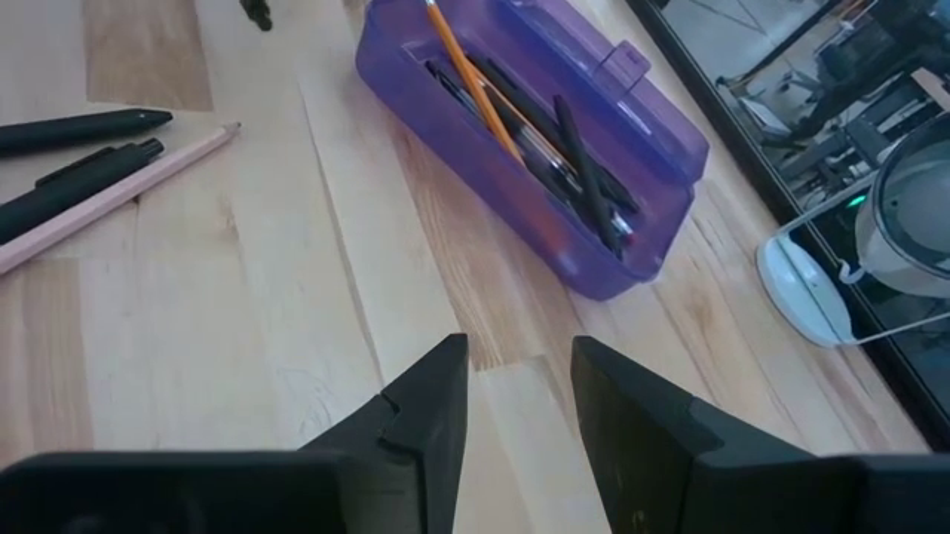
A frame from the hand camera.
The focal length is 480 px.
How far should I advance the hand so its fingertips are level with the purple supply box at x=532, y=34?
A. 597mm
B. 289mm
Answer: B. 289mm
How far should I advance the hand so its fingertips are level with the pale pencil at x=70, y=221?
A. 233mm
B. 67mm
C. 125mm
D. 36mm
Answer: B. 67mm
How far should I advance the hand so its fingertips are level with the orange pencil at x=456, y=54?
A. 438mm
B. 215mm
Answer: B. 215mm
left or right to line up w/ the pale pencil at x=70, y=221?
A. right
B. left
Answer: B. left
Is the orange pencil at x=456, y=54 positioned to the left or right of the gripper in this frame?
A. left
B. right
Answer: A. left
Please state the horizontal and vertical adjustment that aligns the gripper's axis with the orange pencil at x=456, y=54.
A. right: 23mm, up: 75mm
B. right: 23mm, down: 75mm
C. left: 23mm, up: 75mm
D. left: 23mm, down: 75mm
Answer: C. left: 23mm, up: 75mm
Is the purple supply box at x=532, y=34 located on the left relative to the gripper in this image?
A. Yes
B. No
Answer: B. No
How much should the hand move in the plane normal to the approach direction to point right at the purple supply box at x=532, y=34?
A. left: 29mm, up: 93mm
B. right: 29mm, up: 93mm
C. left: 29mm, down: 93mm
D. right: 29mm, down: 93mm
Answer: B. right: 29mm, up: 93mm
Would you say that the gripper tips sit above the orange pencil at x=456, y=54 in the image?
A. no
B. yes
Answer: A. no
